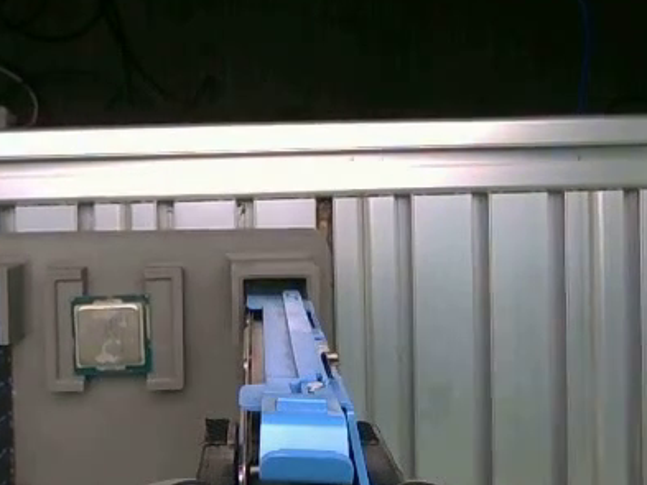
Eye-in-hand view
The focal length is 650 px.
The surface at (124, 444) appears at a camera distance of 321mm.
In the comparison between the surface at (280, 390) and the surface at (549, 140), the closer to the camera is the surface at (280, 390).
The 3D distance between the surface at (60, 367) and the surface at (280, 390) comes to 190mm.
